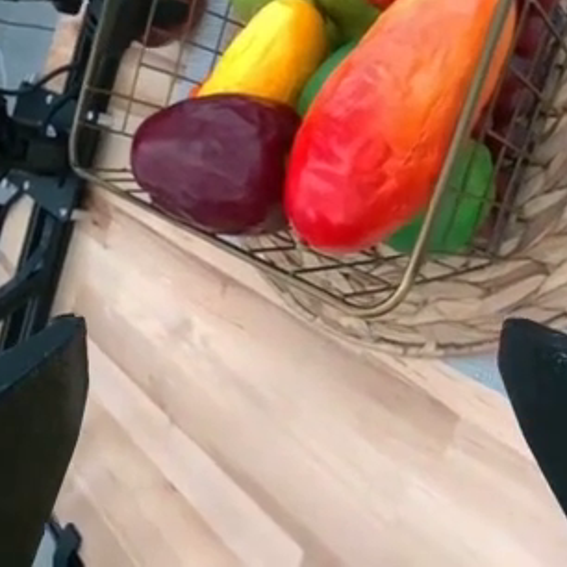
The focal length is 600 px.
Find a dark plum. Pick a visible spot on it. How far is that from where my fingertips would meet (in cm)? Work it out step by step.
Where the fingertips would meet: pixel (305, 341), depth ≈ 10.9 cm
Dark plum: pixel (212, 141), depth ≈ 26.5 cm
Ahead = object depth - fingertip depth = 26.5 - 10.9 = 15.6 cm
Right of the fingertips ≈ -2.6 cm
Down from the fingertips ≈ -6.2 cm
Straight-line distance = √(ahead² + right² + down²) = √(15.6² + (-2.6)² + (-6.2)²) = 17.0 cm
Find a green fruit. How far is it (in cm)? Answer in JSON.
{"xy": [467, 197], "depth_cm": 25.4}
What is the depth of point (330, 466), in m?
0.393
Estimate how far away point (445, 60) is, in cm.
21.2
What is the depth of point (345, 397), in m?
0.391
